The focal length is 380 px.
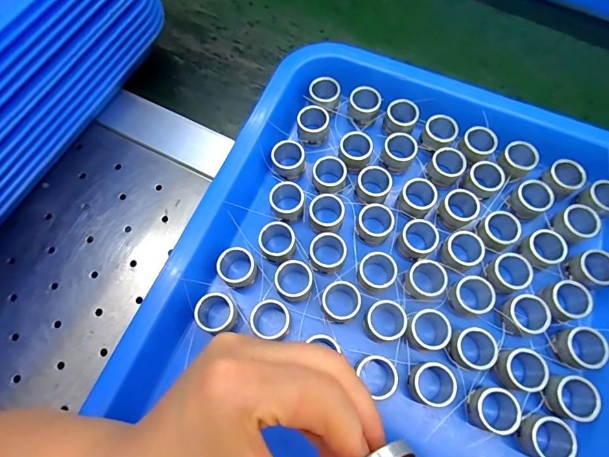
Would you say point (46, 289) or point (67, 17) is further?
point (46, 289)

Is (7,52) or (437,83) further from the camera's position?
(437,83)

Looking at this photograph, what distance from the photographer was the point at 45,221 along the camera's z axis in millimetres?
288

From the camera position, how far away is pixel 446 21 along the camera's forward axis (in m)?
0.368

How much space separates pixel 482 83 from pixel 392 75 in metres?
0.103

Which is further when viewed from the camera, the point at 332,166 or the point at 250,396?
the point at 332,166

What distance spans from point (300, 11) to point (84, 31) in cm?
20.6

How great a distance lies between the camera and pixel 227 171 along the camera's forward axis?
0.262m

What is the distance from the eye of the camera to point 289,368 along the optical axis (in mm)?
140

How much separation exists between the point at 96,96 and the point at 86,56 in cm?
3.1

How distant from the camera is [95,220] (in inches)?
11.40

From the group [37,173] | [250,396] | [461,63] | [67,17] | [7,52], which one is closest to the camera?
[250,396]

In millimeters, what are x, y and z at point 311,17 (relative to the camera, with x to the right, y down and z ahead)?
(7, -208, 374)

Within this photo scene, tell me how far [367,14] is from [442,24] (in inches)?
2.90

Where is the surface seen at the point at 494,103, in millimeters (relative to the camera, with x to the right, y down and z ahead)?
(147, -97, 293)

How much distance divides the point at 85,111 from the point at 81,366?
181mm

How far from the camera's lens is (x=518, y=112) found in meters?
0.290

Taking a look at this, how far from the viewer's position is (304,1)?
38.0cm

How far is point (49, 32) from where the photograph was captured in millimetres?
232

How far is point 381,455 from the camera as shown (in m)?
0.143

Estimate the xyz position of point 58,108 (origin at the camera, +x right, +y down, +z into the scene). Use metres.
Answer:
(-0.168, -0.082, 0.262)

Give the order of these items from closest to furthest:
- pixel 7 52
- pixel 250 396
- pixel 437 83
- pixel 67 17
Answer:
pixel 250 396 < pixel 7 52 < pixel 67 17 < pixel 437 83

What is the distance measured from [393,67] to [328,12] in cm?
12.4
